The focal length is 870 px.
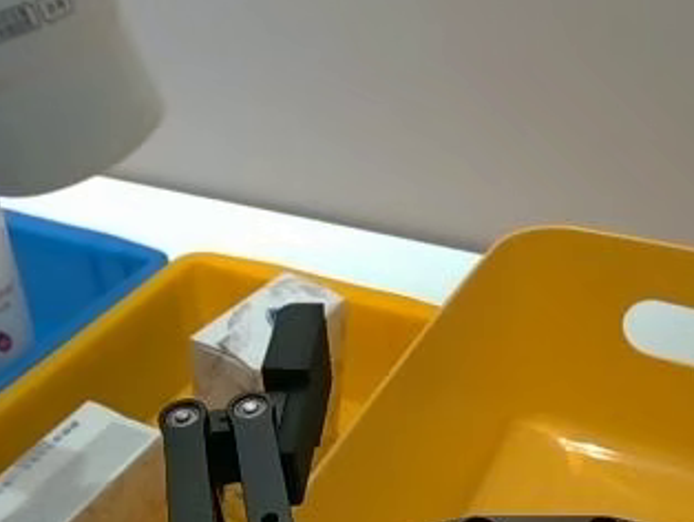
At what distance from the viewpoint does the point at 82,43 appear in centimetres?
20.5

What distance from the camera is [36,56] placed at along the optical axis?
20.0cm

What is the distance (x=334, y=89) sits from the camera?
58.8 centimetres

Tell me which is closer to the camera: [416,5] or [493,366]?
[493,366]

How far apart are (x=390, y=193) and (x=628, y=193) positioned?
0.166m

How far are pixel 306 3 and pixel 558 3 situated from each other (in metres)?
0.168

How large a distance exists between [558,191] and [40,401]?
31.5 centimetres

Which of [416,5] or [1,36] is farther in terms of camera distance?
[416,5]

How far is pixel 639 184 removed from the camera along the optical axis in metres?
0.504

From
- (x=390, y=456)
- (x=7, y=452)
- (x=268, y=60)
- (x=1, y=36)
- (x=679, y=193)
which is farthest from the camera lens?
(x=268, y=60)

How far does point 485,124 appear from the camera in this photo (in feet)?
1.775

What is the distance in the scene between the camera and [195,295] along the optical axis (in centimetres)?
49.0

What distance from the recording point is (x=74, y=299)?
534mm

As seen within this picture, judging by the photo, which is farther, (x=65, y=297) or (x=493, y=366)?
(x=65, y=297)

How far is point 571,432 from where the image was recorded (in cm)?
43.9

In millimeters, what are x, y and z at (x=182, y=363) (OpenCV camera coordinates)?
(-89, 57, 491)

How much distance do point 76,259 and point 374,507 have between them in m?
0.274

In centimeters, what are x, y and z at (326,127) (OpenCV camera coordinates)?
(-1.3, -9.1, 60.5)

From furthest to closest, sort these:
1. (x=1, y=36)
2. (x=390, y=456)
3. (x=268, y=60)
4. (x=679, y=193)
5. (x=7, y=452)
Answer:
(x=268, y=60), (x=679, y=193), (x=7, y=452), (x=390, y=456), (x=1, y=36)

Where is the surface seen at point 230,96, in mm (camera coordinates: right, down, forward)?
(-80, -116, 635)

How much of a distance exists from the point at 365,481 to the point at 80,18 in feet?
0.592

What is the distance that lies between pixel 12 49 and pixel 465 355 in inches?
9.26

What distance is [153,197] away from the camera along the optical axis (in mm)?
704
